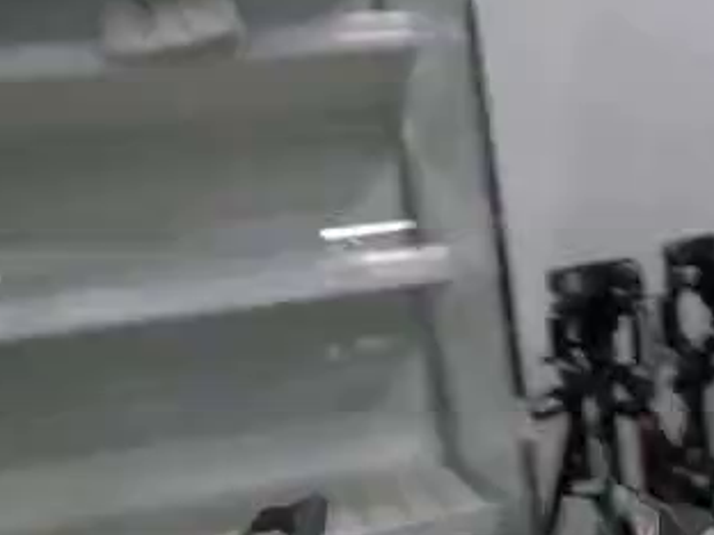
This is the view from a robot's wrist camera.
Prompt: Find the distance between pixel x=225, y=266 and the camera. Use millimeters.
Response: 1401 millimeters

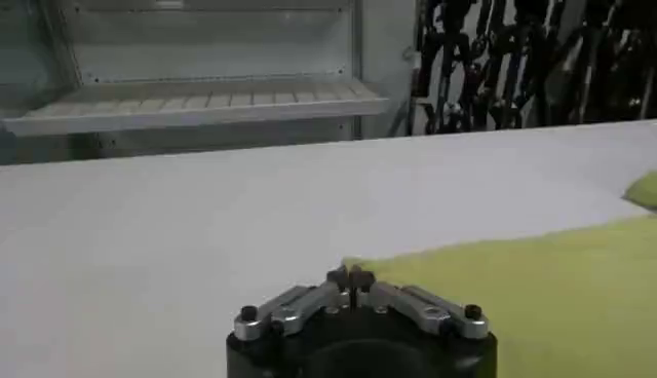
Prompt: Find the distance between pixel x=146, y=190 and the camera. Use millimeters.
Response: 338 millimeters

